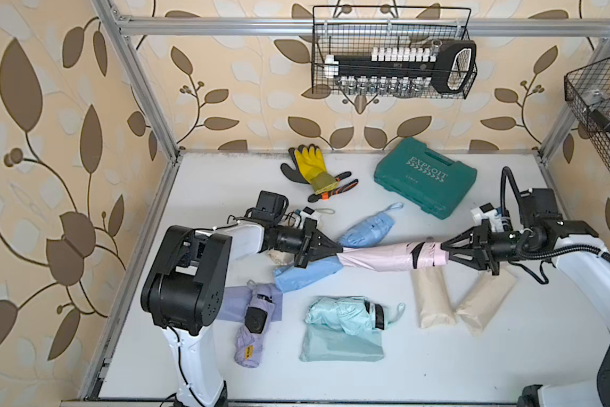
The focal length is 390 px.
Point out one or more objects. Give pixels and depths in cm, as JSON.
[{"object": "black socket set holder", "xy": [446, 66], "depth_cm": 85.3}, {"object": "orange black pliers", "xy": [314, 197], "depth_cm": 110.6}, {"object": "green plastic tool case", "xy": [408, 169], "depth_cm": 112.5}, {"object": "yellow black work glove", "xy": [307, 166], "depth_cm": 115.9}]
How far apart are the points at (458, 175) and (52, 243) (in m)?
0.974
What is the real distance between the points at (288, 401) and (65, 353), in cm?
46.2
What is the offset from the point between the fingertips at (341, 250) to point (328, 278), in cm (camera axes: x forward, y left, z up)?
5.9, 3.2, -7.8
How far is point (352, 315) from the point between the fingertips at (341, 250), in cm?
14.4
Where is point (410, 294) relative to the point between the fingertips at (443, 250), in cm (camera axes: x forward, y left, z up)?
11.2, 4.9, -12.3
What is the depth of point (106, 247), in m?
0.937
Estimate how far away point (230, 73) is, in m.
1.048
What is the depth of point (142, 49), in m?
1.000
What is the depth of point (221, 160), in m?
1.228
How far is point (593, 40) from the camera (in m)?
0.978
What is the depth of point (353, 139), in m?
1.232
